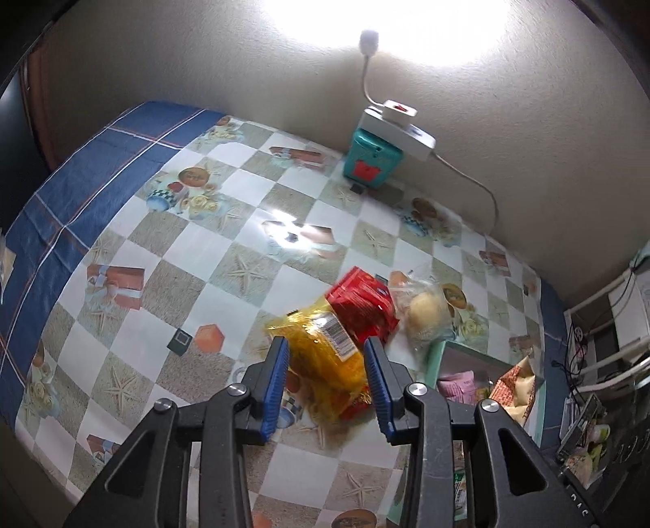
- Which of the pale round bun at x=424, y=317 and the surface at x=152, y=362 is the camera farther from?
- The pale round bun at x=424, y=317 is further.
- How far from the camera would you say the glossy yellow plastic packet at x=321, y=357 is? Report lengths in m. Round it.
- It's about 0.22m away.
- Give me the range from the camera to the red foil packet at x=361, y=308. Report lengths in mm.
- It's about 249mm away.
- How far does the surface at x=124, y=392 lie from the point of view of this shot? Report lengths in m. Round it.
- It's roughly 0.17m from the lens.
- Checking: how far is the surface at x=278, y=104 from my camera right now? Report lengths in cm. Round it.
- 38cm from the camera.
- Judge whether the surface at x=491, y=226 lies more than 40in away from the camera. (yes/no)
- No.
